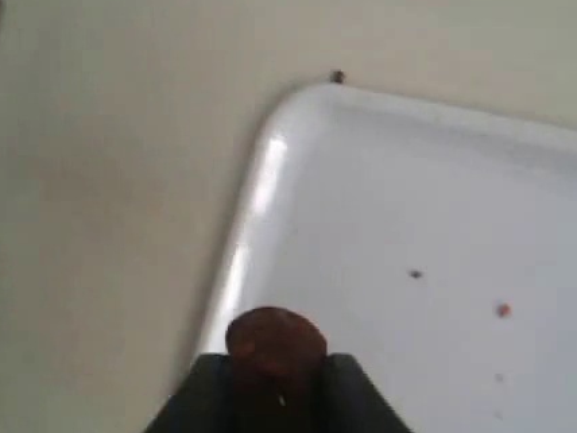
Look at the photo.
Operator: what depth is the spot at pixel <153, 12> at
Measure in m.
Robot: Roughly 0.358 m.
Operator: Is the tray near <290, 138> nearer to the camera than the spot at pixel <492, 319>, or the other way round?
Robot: The spot at pixel <492, 319> is closer.
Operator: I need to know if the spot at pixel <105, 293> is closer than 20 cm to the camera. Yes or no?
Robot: no
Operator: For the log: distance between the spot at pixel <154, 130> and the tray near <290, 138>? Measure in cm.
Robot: Straight line: 9.3 cm.
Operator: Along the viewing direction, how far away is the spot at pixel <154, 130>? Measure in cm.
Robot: That's 34.5 cm.
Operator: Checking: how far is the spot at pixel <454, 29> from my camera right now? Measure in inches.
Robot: About 10.0 in.
